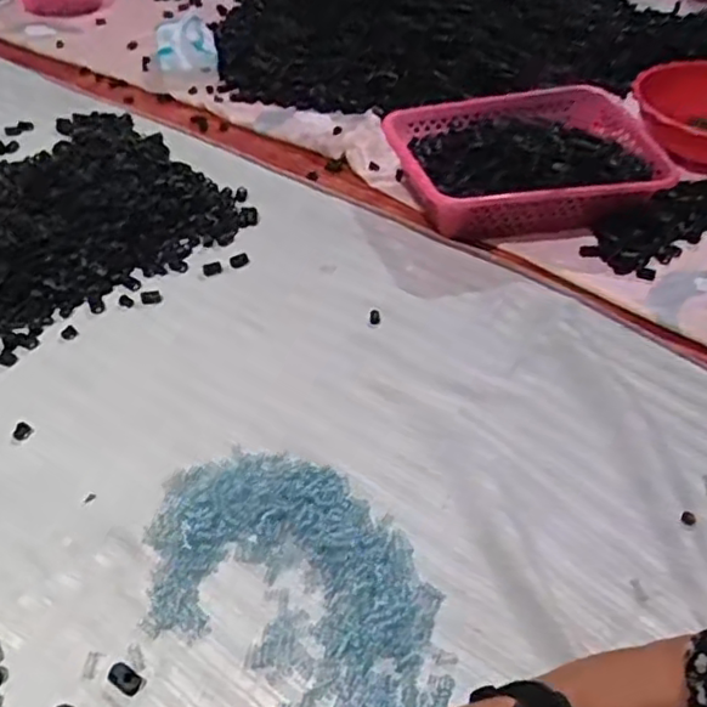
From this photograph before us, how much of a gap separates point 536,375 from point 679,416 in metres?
0.13

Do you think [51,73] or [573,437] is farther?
[51,73]

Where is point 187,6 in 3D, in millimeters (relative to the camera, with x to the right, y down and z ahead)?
(-300, -627, 1318)

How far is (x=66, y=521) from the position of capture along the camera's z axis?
0.55 meters

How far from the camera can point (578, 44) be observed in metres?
1.36

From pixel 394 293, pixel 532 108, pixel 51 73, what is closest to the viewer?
pixel 394 293

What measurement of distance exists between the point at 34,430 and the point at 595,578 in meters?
0.46

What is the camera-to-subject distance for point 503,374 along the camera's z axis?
2.248ft

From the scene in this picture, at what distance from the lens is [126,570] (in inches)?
20.27

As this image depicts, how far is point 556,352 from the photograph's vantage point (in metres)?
0.70

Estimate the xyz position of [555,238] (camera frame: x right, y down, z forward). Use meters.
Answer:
(0.244, -0.139, 0.880)

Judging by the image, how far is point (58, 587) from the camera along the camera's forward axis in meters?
0.51

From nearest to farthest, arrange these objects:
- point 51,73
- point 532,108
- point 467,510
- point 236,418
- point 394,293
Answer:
1. point 467,510
2. point 236,418
3. point 394,293
4. point 532,108
5. point 51,73

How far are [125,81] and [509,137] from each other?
0.61 metres

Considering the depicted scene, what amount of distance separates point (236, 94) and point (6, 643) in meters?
0.88

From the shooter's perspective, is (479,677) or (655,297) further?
(655,297)

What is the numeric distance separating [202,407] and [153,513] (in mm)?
114

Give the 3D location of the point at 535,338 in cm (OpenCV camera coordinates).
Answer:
(18.0, -1.5, 72.1)

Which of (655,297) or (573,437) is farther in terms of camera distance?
(655,297)

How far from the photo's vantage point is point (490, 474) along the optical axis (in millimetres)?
582

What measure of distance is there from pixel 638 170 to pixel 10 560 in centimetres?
77.7

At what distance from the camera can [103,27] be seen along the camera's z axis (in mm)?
1253

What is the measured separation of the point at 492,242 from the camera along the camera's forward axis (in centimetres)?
84.9
